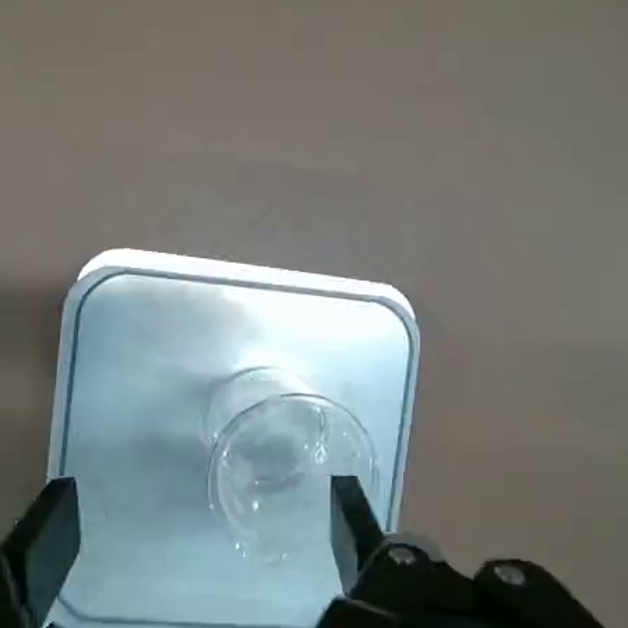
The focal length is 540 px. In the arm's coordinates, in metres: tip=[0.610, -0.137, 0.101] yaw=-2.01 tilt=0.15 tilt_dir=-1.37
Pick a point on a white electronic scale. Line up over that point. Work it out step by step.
White electronic scale: at (138, 367)
Going straight down, the gripper lands at: (198, 433)
Offset right in the image ≈ -0.024 m
Offset up in the image ≈ 0.027 m
Image right, in the arm's axes = (cos(yaw), sin(yaw)) = (cos(-2.01), sin(-2.01)) = (-0.425, -0.905)
Image up, in the arm's axes = (-sin(yaw), cos(yaw)) = (0.905, -0.425)
Move = offset right × image right + offset up × image up = -0.024 × (-0.425, -0.905) + 0.027 × (0.905, -0.425) = (0.035, 0.010) m
Target = tip + move = (0.610, -0.137) + (0.035, 0.010) = (0.645, -0.127) m
Length of the move = √(0.035² + 0.010²) = 0.036 m
Lined up before moving (within 0.02 m)? 0.036 ≥ 0.02, so no
